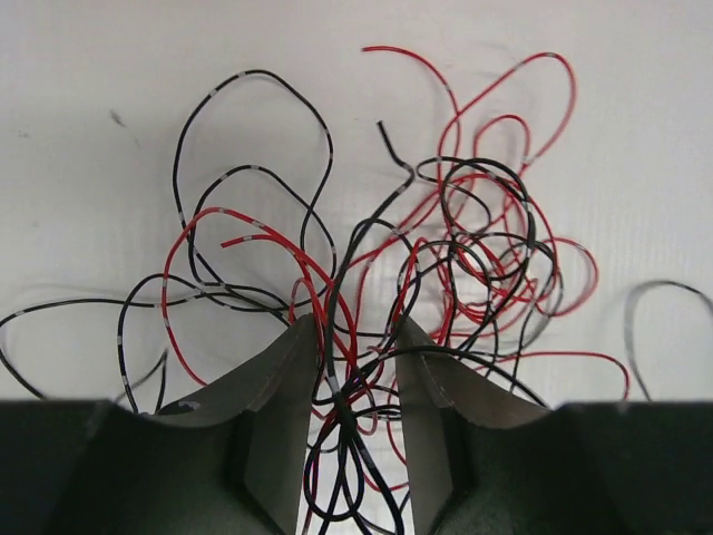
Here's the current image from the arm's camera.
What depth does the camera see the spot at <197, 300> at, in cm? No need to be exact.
Looks like 18 cm.
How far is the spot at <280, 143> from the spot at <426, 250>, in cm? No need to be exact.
Straight line: 8 cm.
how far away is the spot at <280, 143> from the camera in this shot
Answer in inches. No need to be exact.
Around 7 in.
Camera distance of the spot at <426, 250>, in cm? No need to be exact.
Somewhere near 19 cm.
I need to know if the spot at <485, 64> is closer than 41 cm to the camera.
yes
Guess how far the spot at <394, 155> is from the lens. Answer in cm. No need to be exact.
Its depth is about 18 cm.
